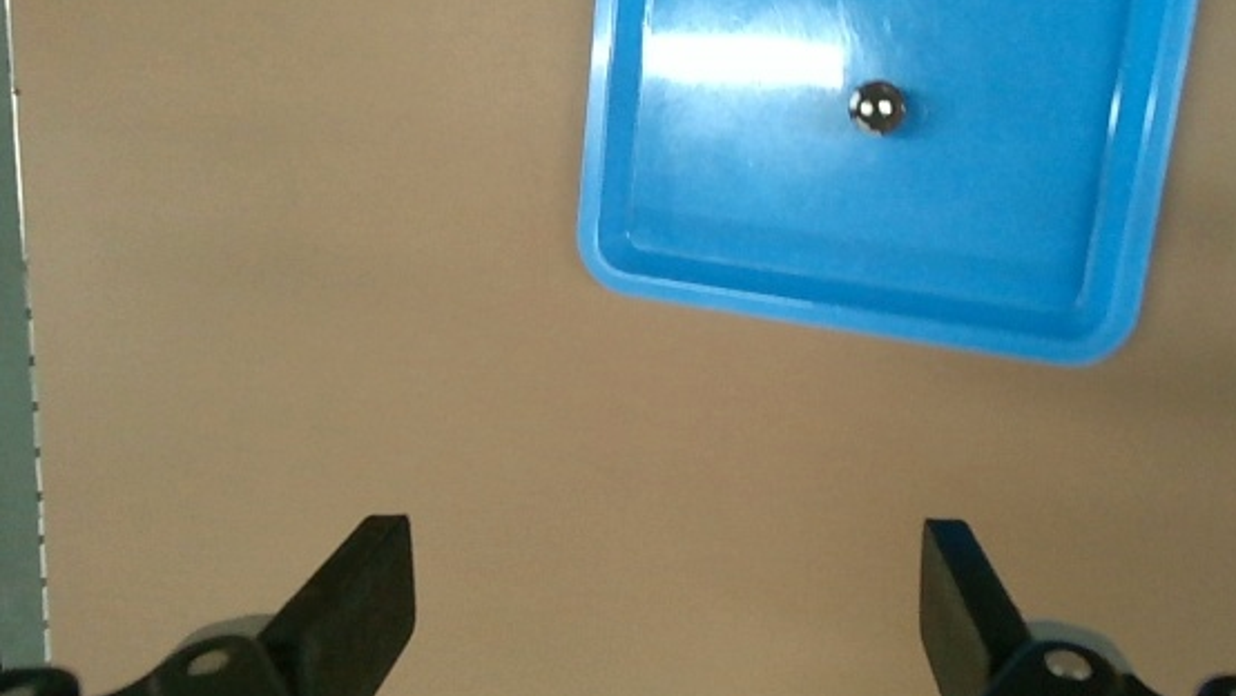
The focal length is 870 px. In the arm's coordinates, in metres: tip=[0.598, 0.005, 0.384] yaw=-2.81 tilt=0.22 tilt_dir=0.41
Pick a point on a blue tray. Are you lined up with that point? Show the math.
Blue tray: at (670, 253)
Spot straight below the gripper: (844, 273)
Error right in the image ≈ -0.112 m
Error up in the image ≈ 0.011 m
Image right, in the arm's axes = (cos(yaw), sin(yaw)) = (cos(-2.81), sin(-2.81)) = (-0.946, -0.326)
Image up, in the arm's axes = (-sin(yaw), cos(yaw)) = (0.326, -0.946)
Move = error right · image right + error up · image up = -0.112 · (-0.946, -0.326) + 0.011 · (0.326, -0.946) = (0.110, 0.026) m
Goal = tip + move = (0.598, 0.005) + (0.110, 0.026) = (0.708, 0.031) m
Length of the move = √(0.110² + 0.026²) = 0.113 m
Lined up (within 0.02 m)? 0.113 ≥ 0.02, so no
